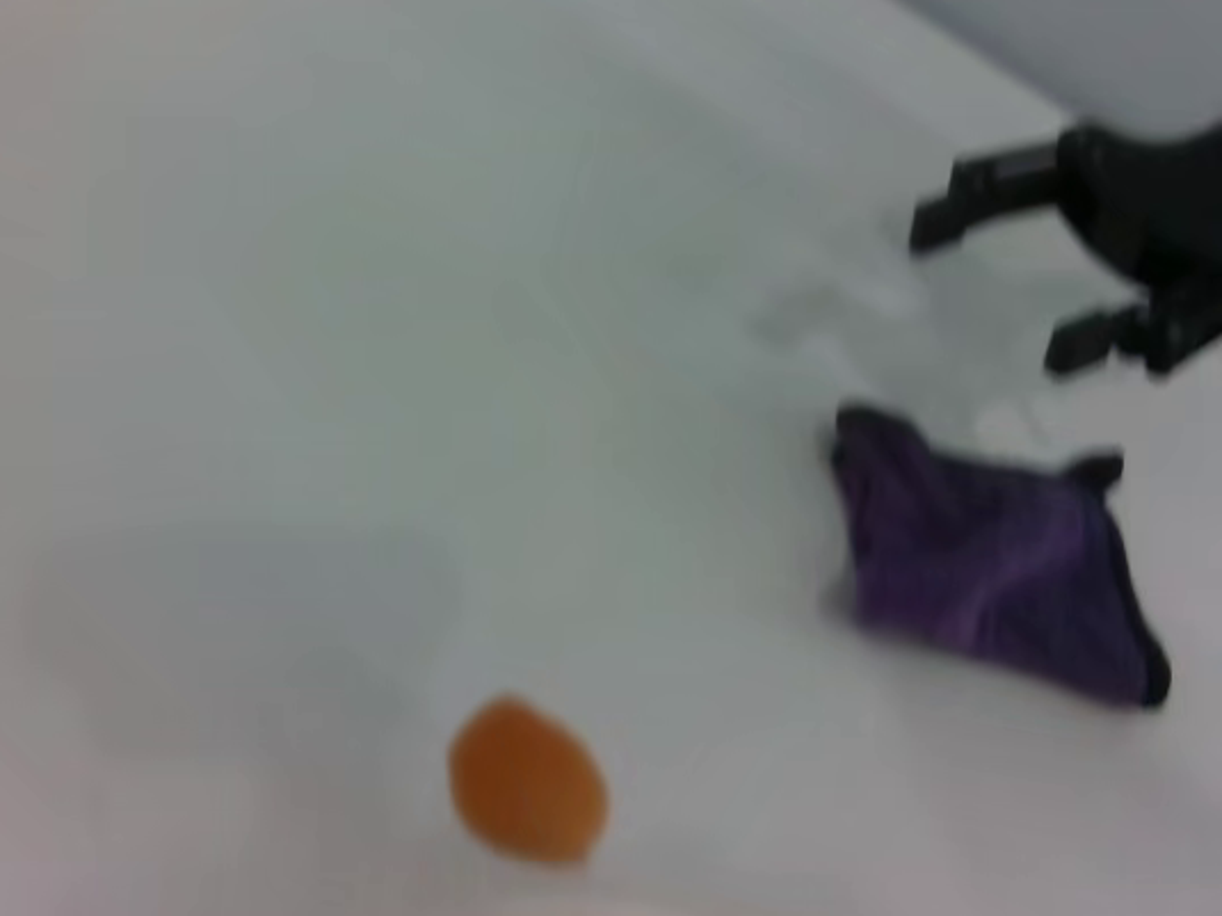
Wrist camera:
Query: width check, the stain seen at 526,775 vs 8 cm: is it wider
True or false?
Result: False
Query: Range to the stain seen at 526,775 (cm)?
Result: Around 33.3 cm.
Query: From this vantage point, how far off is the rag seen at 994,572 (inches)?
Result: That's 17.1 in.
